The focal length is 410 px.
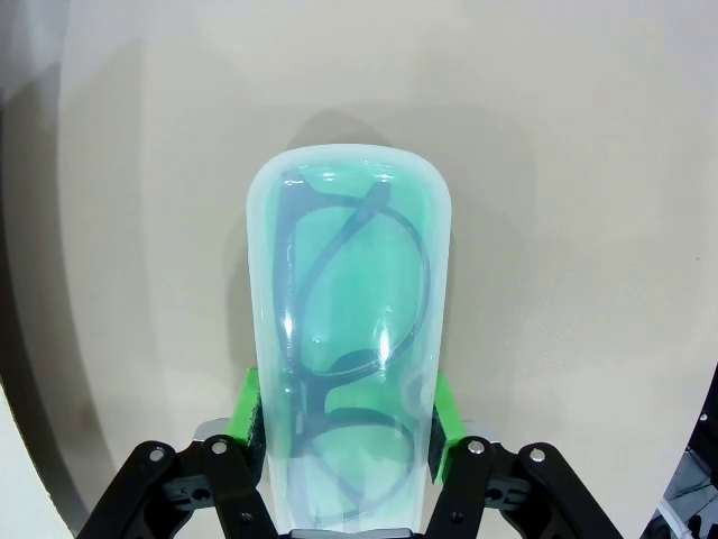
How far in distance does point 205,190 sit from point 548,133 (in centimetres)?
12.6

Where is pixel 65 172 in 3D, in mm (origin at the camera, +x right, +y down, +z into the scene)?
(-121, -43, 132)

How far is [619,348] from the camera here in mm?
157

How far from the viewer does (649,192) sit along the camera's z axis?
5.35 inches

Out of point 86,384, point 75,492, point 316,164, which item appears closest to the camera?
point 316,164

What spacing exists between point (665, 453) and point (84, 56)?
1.188ft

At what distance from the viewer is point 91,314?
15.1 cm

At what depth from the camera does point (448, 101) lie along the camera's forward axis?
0.419 feet

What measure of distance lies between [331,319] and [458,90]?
0.288 feet

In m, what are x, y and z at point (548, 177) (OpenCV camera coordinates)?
(0.069, -0.037, 0.135)

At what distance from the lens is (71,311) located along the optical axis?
0.495 ft

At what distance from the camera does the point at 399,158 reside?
4.14 inches

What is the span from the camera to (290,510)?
0.125 m

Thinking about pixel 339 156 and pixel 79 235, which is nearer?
pixel 339 156

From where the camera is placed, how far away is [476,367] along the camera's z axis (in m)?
0.158

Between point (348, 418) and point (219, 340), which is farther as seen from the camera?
point (219, 340)

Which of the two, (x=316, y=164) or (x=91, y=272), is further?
(x=91, y=272)

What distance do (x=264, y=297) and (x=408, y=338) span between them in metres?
0.042

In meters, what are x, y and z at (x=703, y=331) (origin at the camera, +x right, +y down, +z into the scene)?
(0.180, 0.028, 0.156)

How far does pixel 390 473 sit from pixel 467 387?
57mm

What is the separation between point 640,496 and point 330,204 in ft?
0.875

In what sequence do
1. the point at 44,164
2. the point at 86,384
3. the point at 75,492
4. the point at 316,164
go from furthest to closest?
the point at 75,492 → the point at 86,384 → the point at 44,164 → the point at 316,164

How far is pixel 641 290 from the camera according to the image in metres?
0.149
